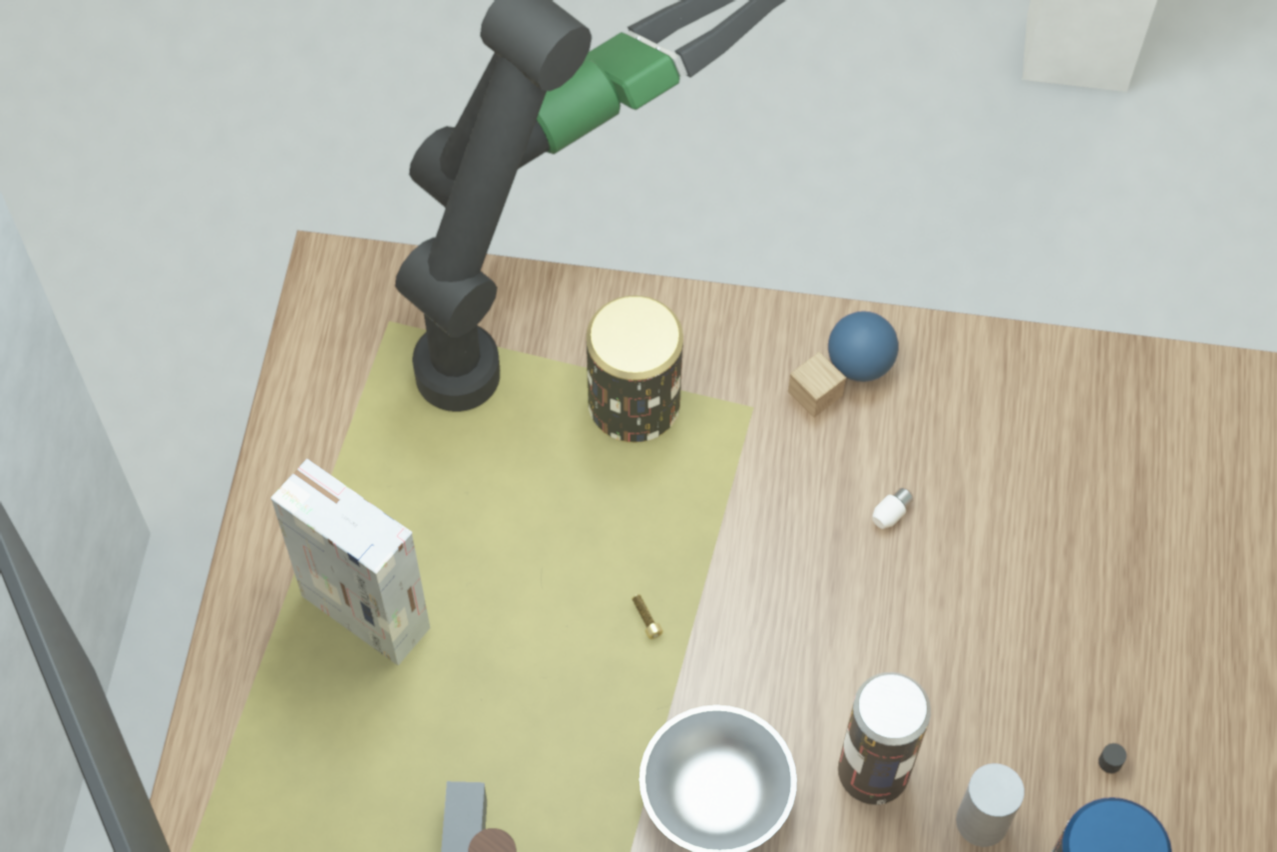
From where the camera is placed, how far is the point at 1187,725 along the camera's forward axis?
163.8cm

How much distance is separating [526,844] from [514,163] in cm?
49.0

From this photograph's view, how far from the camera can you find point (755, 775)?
5.288 ft

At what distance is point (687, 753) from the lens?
5.306 ft

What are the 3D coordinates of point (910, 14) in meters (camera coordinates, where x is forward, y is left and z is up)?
(2.830, -0.349, 0.529)

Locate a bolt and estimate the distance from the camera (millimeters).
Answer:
(647, 619), 1665 millimeters

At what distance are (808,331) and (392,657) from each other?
17.13 inches

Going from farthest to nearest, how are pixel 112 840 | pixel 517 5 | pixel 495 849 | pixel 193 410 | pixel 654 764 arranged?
pixel 193 410, pixel 654 764, pixel 517 5, pixel 495 849, pixel 112 840

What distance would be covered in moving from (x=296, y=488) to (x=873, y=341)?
47.8cm

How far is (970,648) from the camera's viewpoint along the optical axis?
5.468 ft

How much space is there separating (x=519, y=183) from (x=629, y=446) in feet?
3.334

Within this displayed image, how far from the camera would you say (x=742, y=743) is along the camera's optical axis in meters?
1.617

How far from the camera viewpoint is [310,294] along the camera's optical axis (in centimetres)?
181.2

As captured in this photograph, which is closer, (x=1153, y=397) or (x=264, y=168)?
(x=1153, y=397)

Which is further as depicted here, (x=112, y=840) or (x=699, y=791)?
(x=699, y=791)

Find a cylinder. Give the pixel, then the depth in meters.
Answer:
(990, 805), 1.535 meters

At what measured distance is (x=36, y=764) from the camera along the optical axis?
85.55 inches

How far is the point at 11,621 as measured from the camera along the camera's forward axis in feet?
6.710

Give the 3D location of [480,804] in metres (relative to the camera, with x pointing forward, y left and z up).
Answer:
(1.563, 0.112, -0.269)
